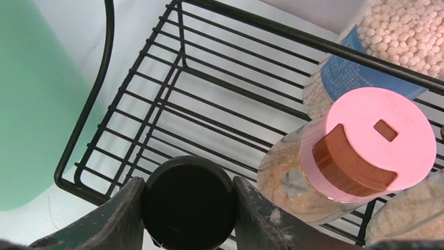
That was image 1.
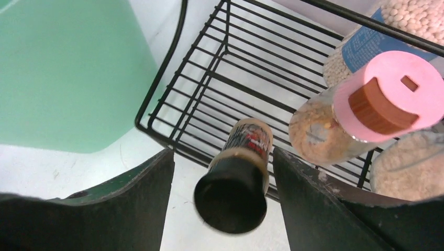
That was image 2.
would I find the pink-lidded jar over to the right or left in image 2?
right
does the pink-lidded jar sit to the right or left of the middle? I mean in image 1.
right
